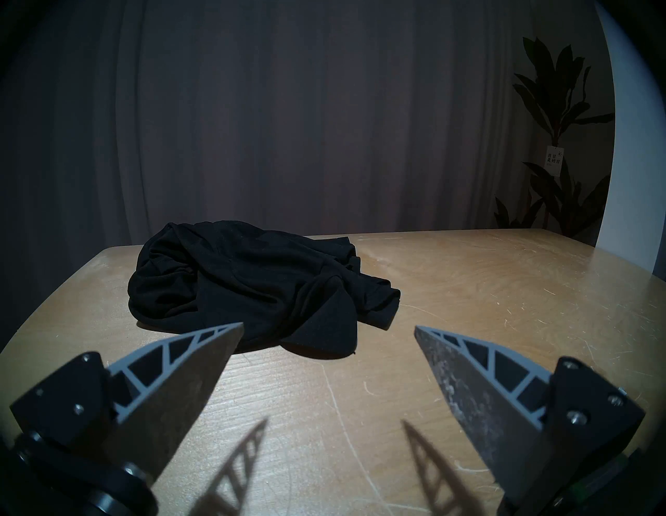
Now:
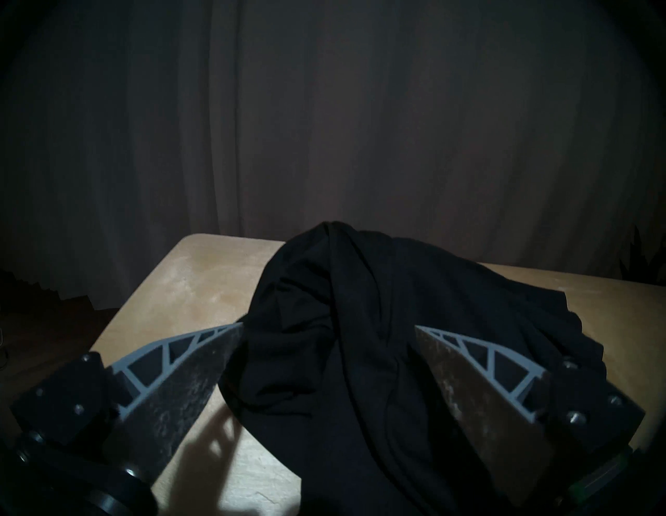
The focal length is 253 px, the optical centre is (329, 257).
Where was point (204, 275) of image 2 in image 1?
[114, 260]
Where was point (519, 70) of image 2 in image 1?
[356, 106]
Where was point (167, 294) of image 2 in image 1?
[94, 269]
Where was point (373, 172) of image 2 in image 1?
[260, 204]
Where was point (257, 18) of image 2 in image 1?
[150, 100]
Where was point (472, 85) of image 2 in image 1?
[321, 127]
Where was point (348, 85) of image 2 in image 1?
[226, 142]
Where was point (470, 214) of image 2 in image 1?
[347, 224]
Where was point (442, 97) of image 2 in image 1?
[301, 139]
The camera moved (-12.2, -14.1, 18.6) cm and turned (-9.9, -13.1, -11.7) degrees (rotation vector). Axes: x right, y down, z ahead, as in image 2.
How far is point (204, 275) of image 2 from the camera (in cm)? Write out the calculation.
Same point in image 1: (114, 260)
Lens distortion: too large to triangulate
Depth by eye ~ 23.6 cm
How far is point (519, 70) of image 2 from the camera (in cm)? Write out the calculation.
Same point in image 1: (356, 106)
Lens distortion: too large to triangulate
Depth by eye ~ 60.7 cm
